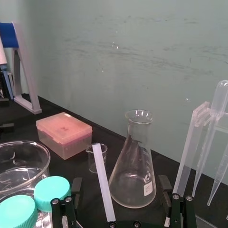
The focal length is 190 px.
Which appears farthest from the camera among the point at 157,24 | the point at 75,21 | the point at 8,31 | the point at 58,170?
the point at 75,21

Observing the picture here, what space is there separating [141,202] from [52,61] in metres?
1.046

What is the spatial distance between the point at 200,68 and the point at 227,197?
38.9 cm

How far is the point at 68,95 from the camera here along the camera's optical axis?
1.128 metres

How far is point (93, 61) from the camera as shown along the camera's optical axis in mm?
892

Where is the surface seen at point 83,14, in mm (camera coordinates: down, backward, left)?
(-455, -853, 138)

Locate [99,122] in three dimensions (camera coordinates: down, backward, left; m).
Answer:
(0.047, -0.998, 0.080)

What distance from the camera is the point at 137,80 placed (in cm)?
75.4

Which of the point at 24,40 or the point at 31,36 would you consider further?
the point at 31,36

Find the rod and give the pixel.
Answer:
[101, 176]

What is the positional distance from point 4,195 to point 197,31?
2.022 ft

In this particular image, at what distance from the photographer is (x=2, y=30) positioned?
0.530 m

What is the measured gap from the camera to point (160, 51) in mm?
658

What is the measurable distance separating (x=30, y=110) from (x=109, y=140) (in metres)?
0.328

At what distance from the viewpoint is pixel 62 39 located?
1.006 m

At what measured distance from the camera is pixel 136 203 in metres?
0.298

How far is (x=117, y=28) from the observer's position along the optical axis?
29.56 inches

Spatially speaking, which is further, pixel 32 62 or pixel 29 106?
pixel 32 62
